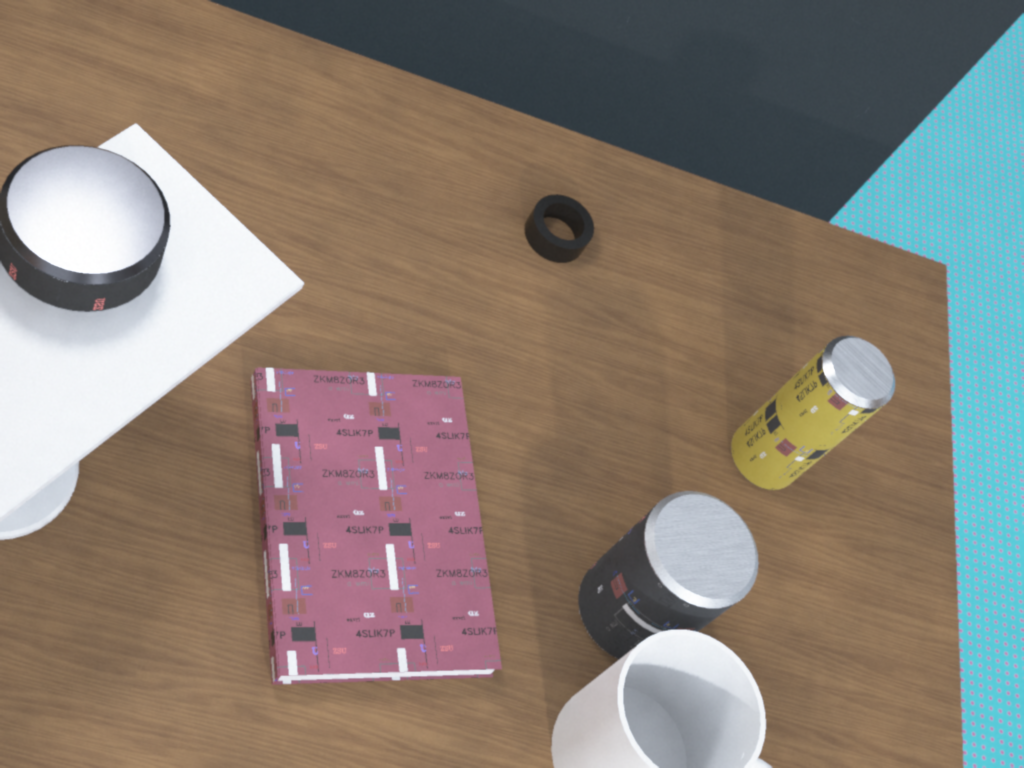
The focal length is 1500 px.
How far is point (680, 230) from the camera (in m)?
1.145
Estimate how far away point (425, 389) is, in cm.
97.6
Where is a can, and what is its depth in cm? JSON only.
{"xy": [82, 227], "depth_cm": 75.3}
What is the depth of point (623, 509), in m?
1.006
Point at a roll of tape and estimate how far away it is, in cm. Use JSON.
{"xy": [567, 215], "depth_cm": 110.1}
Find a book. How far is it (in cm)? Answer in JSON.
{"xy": [370, 528], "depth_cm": 91.4}
